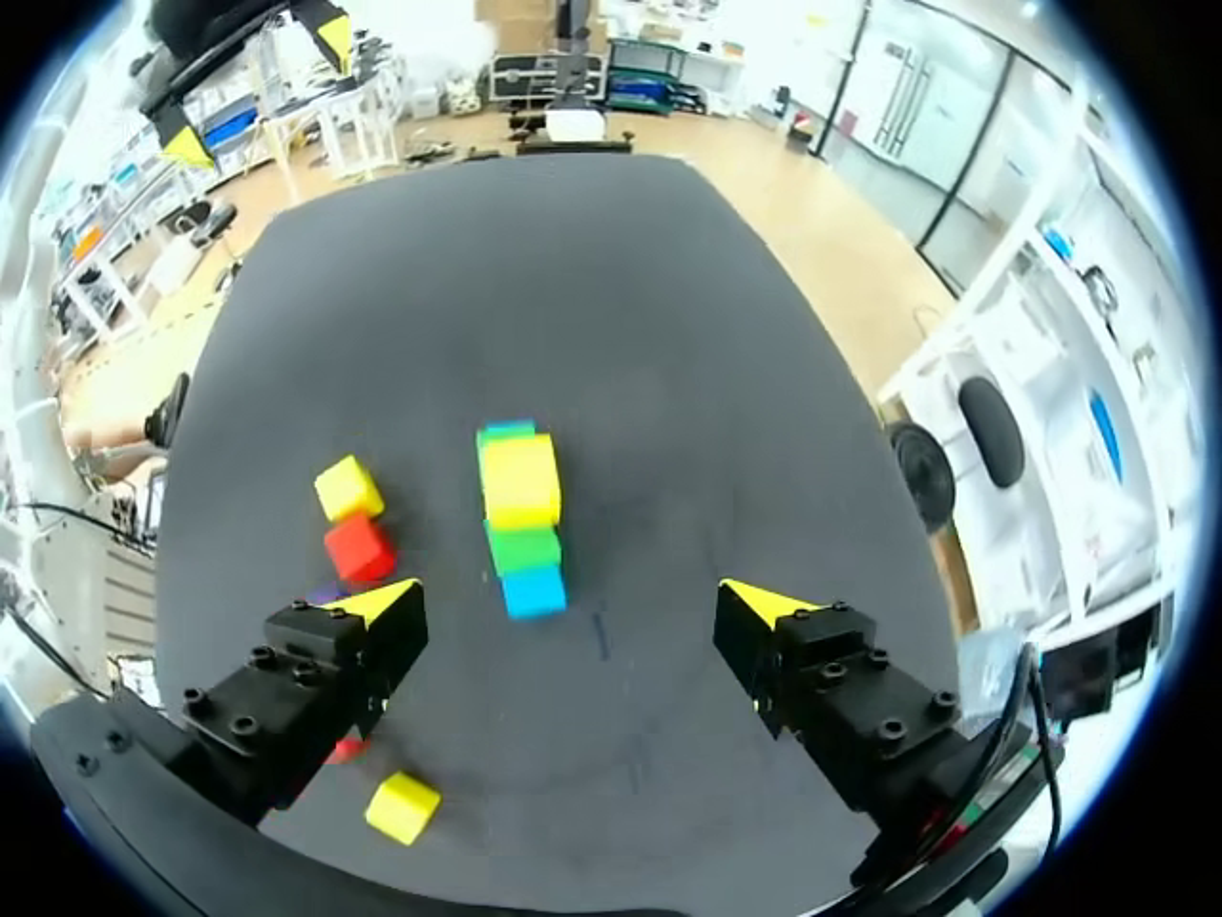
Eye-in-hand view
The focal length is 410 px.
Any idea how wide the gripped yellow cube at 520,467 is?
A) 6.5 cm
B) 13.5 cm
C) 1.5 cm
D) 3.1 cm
D

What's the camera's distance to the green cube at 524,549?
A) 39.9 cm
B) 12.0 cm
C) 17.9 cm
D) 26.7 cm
C

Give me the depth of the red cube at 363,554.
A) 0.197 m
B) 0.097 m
A

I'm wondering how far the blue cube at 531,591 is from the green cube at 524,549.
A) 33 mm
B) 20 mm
A

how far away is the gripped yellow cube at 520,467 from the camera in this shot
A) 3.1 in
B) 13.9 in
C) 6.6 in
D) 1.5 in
C

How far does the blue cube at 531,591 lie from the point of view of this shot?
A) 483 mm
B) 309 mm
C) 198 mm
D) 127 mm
C

